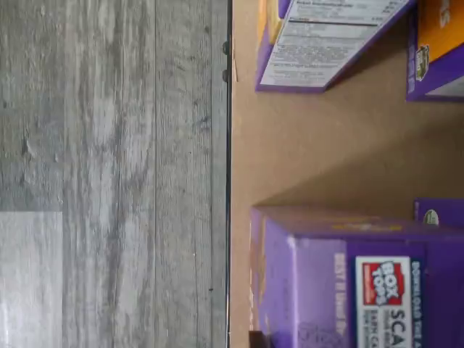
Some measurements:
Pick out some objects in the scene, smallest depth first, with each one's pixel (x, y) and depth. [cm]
- purple cardboard box: [305, 46]; 20.5 cm
- purple cardboard box: [445, 212]; 25.8 cm
- purple cardboard box: [436, 67]; 26.3 cm

